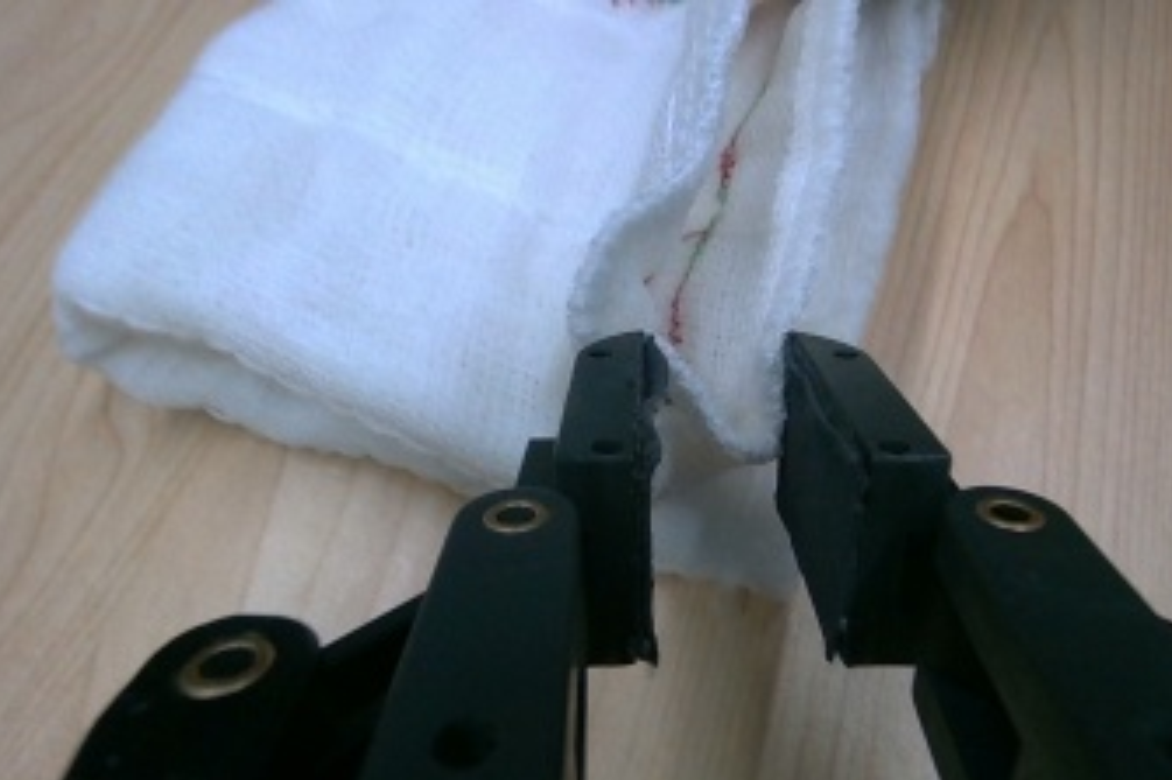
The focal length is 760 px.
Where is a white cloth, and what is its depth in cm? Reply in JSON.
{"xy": [439, 187], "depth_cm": 12.9}
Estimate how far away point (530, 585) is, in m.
0.063
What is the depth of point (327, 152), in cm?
13.1
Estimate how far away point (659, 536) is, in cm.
11.2
